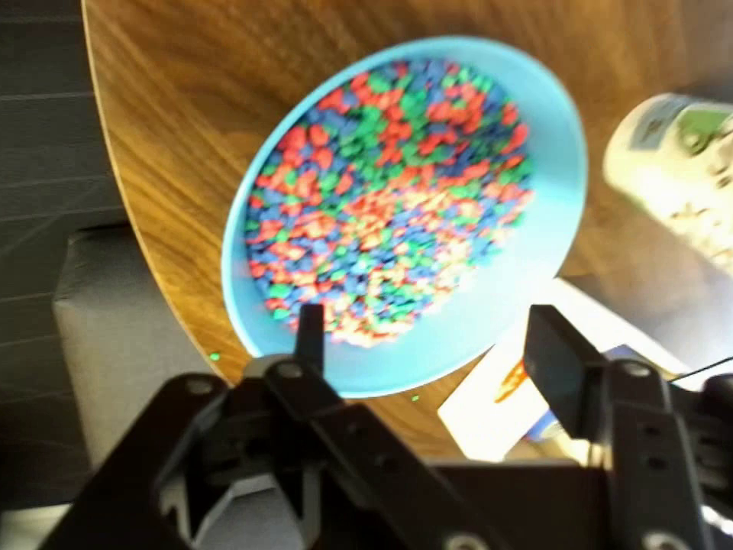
Between point [680, 198] and the patterned cream paper cup near [693, 176], how far is it, in centimetres? 1.4
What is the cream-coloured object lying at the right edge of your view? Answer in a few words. A cream cup or container with a printed pattern
Point [479, 25] or the round blue bowl near [552, 168], which one's closer? point [479, 25]
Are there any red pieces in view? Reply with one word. Yes
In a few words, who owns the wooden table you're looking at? I can't tell from the photo.
